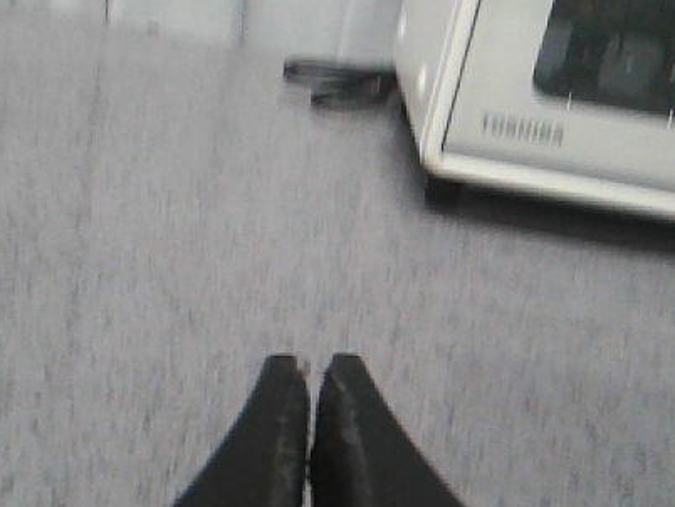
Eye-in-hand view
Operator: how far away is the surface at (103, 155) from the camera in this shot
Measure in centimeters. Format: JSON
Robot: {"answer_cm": 40.8}
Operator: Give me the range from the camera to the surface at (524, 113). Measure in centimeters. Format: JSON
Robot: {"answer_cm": 38.5}
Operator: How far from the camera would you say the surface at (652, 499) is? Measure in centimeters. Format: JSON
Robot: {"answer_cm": 25.8}
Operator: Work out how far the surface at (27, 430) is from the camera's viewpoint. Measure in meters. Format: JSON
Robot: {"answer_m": 0.235}
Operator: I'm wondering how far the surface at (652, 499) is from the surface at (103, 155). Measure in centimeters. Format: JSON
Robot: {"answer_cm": 28.6}
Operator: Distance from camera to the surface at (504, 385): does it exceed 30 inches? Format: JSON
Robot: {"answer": false}
